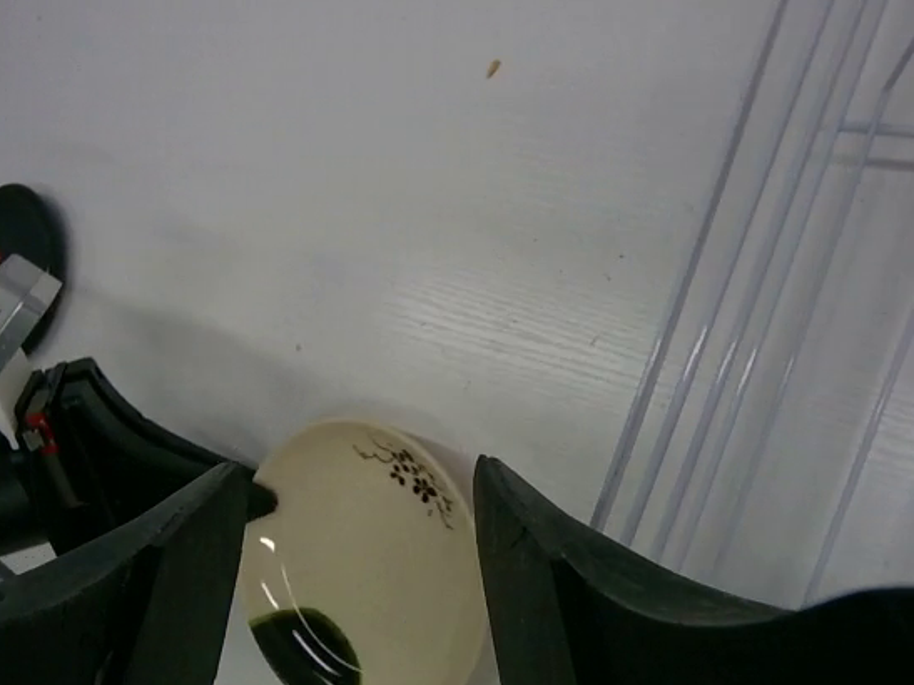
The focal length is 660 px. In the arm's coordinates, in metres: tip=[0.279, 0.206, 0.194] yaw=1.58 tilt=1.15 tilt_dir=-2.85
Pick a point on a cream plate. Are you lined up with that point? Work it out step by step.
Cream plate: at (358, 582)
Going straight down, the gripper lands at: (576, 494)
Offset right in the image ~ -0.113 m
Offset up in the image ~ -0.041 m
Image right, in the arm's axes = (cos(yaw), sin(yaw)) = (cos(1.58), sin(1.58)) = (-0.009, 1.000)
Image up, in the arm's axes = (-sin(yaw), cos(yaw)) = (-1.000, -0.009)
Move = offset right * image right + offset up * image up = -0.113 * (-0.009, 1.000) + (-0.041) * (-1.000, -0.009) = (0.042, -0.113) m
Target = tip + move = (0.279, 0.206) + (0.042, -0.113) = (0.321, 0.093) m
Length of the move = sqrt(0.042**2 + (-0.113)**2) = 0.121 m
Lined up (within 0.02 m)? 0.121 >= 0.02, so no
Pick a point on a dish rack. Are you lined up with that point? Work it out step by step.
Dish rack: at (759, 475)
Going straight down, the gripper lands at: (576, 494)
Offset right in the image ~ 0.071 m
Offset up in the image ~ 0.005 m
Image right, in the arm's axes = (cos(yaw), sin(yaw)) = (cos(1.58), sin(1.58)) = (-0.009, 1.000)
Image up, in the arm's axes = (-sin(yaw), cos(yaw)) = (-1.000, -0.009)
Move = offset right * image right + offset up * image up = 0.071 * (-0.009, 1.000) + 0.005 * (-1.000, -0.009) = (-0.006, 0.071) m
Target = tip + move = (0.279, 0.206) + (-0.006, 0.071) = (0.273, 0.277) m
Length of the move = sqrt((-0.006)**2 + 0.071**2) = 0.071 m
Lined up (within 0.02 m)? 0.071 >= 0.02, so no
